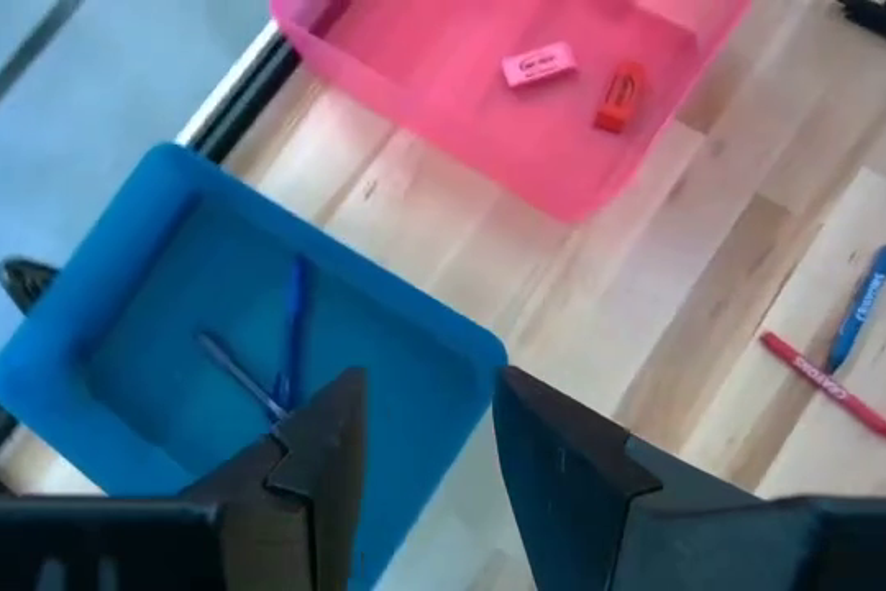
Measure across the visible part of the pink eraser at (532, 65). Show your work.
Physical size ~ 4.9 cm
Edges: (504, 74), (571, 54)
Apparent size = sqrt((571 - 504)**2 + (74 - 54)**2) = 70 px
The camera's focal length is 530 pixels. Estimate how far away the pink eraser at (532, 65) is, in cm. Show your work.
Distance = focal length * physical size / apparent size = 530 * 4.9 / 70 = 37.1 cm
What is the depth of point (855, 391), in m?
0.308
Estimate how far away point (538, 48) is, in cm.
38.0
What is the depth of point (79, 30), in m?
1.479
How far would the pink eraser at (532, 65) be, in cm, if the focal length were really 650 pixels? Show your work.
Distance = focal length * physical size / apparent size = 650 * 4.9 / 70 = 45.5 cm
